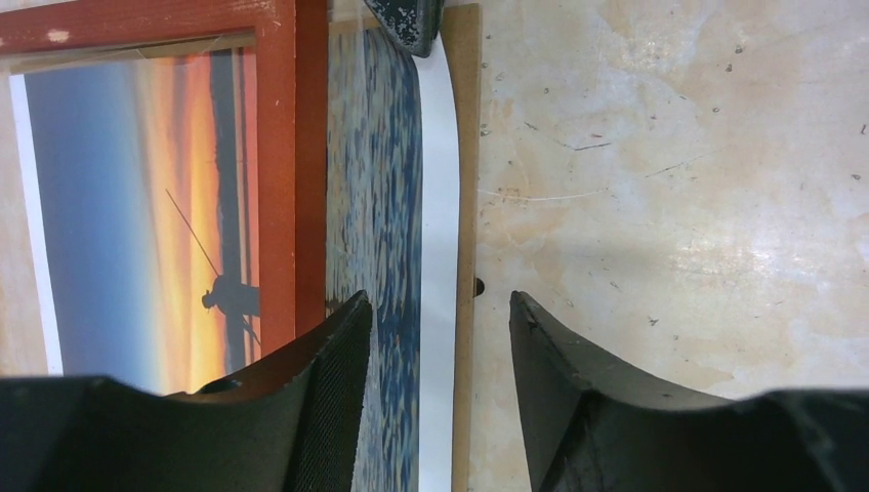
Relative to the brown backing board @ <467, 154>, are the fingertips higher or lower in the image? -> Lower.
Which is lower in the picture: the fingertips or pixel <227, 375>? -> Pixel <227, 375>.
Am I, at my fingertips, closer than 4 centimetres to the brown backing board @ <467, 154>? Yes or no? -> No.
